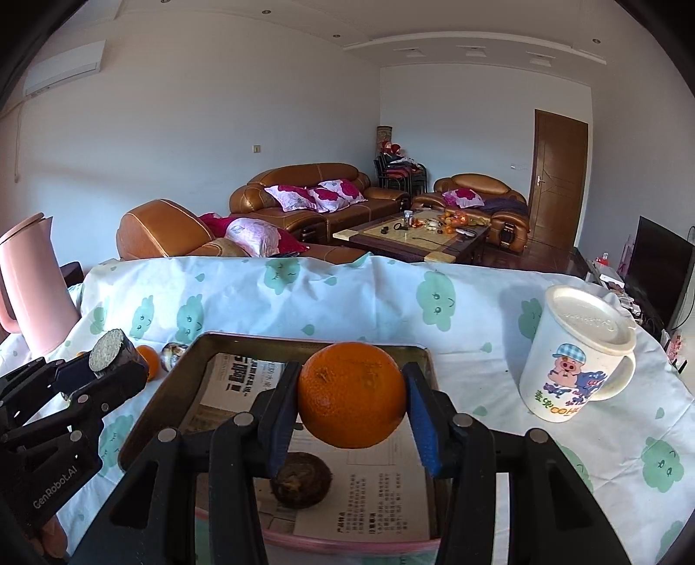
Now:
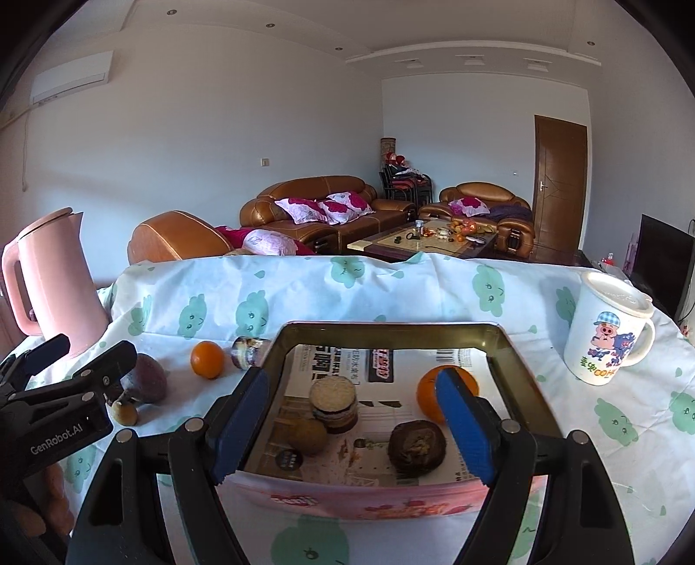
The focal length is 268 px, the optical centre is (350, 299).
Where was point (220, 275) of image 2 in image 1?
[168, 276]
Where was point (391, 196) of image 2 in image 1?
[385, 184]
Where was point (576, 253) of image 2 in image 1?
[571, 250]
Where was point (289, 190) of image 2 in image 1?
[280, 177]
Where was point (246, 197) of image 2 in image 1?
[237, 184]
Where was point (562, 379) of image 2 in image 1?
[511, 411]
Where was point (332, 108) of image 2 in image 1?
[327, 95]
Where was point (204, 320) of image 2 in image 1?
[152, 321]
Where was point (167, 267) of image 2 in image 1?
[126, 268]
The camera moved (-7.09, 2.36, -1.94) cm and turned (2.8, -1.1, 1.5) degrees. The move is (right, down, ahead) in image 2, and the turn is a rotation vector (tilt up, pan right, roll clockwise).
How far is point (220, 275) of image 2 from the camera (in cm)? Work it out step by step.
Same point in image 1: (168, 276)
Lens distortion: too large to triangulate
Estimated depth: about 33.1 cm
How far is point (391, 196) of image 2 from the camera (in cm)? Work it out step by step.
Same point in image 1: (385, 184)
Lens distortion: too large to triangulate
Estimated depth: about 392.4 cm
